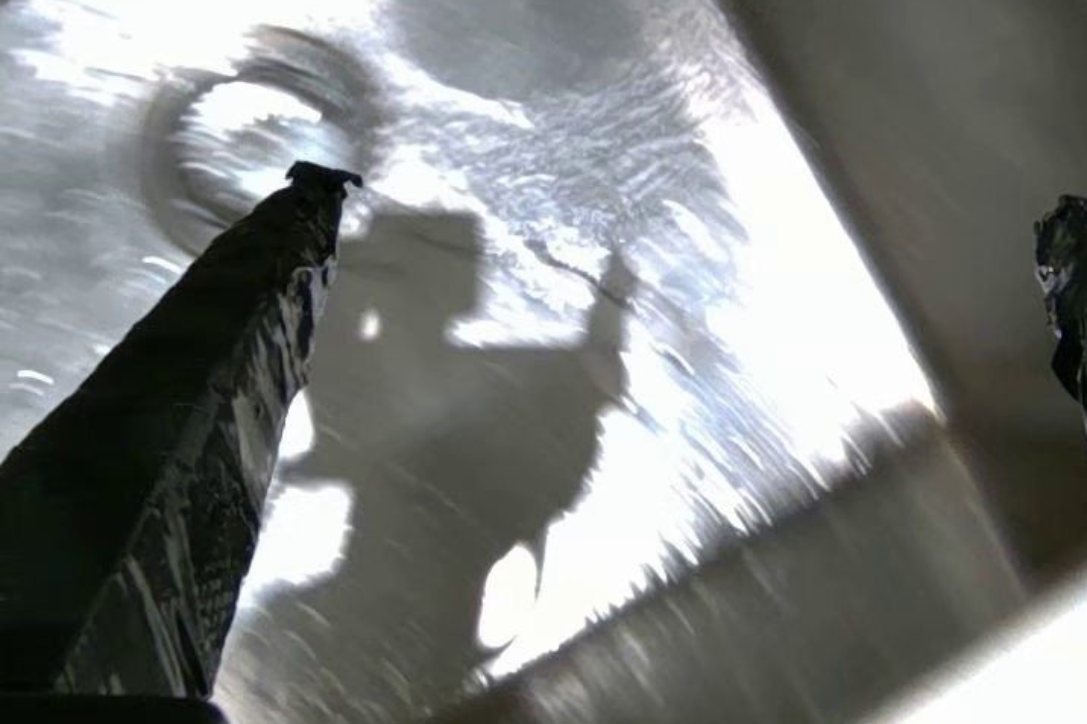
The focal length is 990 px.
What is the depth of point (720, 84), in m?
0.480
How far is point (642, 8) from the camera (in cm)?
48.0
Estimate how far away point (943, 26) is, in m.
0.350
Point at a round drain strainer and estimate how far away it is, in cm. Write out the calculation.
Position in the image: (236, 126)
Opposite edges: (146, 180), (367, 75)
Apparent size = sqrt((367 - 146)^2 + (180 - 75)^2) = 245 px
Real size: about 10.9 cm
Distance from the camera = focal length * real size / apparent size = 990 * 10.9 / 245 = 44.0 cm
